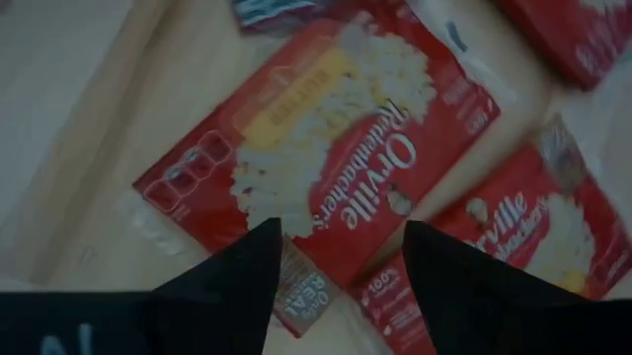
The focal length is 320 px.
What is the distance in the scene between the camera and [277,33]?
0.157 m

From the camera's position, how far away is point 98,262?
0.451 feet

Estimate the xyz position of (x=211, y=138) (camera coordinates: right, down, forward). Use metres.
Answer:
(-0.046, -0.018, 0.138)

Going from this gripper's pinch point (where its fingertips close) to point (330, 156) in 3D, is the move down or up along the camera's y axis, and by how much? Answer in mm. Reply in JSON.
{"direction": "up", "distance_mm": 30}

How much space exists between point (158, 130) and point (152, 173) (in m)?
0.024

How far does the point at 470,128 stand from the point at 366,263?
0.088m

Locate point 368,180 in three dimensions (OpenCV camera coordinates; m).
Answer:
(0.024, 0.000, 0.153)

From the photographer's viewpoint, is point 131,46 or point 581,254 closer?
point 131,46

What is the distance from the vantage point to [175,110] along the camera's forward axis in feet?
0.488

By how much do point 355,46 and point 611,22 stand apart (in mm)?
164

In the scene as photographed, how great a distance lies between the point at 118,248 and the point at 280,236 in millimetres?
87

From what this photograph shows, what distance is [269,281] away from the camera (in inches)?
3.41

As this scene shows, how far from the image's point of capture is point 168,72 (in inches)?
5.87

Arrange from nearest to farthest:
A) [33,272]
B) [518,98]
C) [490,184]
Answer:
1. [33,272]
2. [490,184]
3. [518,98]

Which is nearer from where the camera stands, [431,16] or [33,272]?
[33,272]

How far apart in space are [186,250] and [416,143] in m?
0.121

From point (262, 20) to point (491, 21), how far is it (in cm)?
13.6

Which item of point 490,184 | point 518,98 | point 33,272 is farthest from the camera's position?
point 518,98

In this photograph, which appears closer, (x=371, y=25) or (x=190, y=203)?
(x=190, y=203)

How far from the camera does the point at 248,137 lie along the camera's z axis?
0.142m

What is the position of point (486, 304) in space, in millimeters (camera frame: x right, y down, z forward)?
(34, 25, 63)

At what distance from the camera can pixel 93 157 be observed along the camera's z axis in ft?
0.459

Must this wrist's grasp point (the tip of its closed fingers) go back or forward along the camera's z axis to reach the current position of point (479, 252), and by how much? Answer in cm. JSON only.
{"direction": "back", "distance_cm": 3.1}

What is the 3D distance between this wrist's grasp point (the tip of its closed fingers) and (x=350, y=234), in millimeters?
41

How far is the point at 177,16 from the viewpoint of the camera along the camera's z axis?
152mm

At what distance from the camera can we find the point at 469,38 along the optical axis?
0.185m

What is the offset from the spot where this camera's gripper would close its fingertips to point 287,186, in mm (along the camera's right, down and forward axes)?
(-24, -16, 35)
